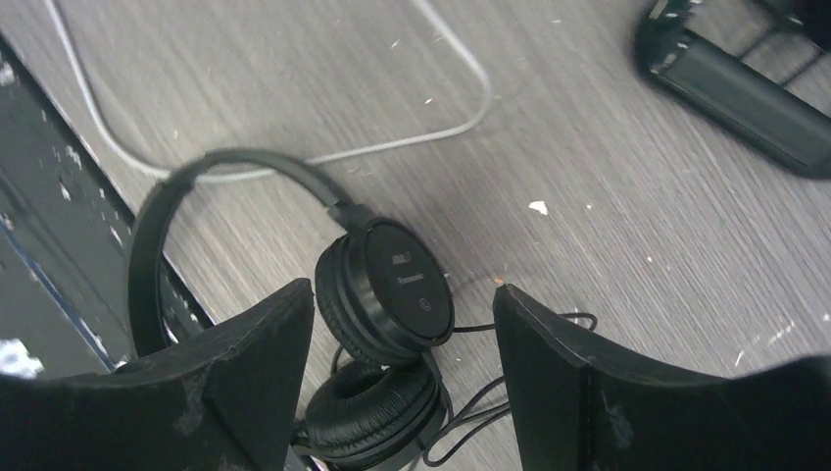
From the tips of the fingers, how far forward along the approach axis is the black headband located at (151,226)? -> Approximately 3.0 in.
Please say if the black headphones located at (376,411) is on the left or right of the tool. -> Left.
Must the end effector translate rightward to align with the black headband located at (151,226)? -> No.
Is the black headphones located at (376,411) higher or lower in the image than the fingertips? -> Lower.
